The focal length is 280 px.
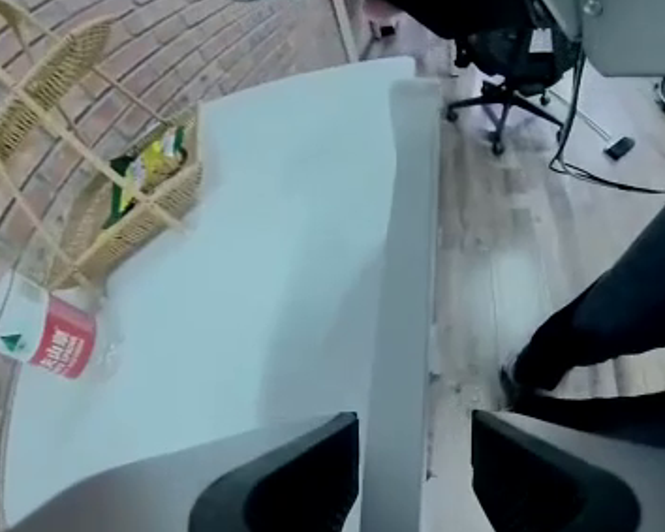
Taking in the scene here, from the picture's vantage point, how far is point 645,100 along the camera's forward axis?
3.336 ft

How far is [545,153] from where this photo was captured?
1065 mm

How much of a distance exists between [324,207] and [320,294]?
0.088 metres

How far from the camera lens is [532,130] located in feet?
3.823

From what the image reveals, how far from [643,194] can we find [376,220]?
1.464m

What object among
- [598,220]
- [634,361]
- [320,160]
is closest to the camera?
[320,160]

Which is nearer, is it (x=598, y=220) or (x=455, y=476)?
(x=455, y=476)

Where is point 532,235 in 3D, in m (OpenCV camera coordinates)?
(0.752, -0.123, 0.900)

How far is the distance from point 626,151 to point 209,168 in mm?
1735

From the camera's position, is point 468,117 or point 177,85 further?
point 468,117

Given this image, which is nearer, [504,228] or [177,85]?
[177,85]

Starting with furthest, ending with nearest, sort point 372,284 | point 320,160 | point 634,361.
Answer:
point 634,361, point 320,160, point 372,284

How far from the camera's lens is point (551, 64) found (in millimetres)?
777

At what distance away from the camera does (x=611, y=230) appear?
77.5cm

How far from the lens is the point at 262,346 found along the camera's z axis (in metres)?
0.213

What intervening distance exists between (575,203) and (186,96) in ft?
4.665

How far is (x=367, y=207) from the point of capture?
24.8 centimetres

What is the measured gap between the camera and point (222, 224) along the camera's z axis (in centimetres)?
30.1

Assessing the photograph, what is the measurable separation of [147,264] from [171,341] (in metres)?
0.118

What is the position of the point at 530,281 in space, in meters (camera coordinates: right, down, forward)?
(0.683, 0.051, 0.828)

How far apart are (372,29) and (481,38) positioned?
6.765ft

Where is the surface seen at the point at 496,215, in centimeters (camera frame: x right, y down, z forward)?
(65.1, -21.3, 100.3)

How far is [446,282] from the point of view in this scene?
0.949 m
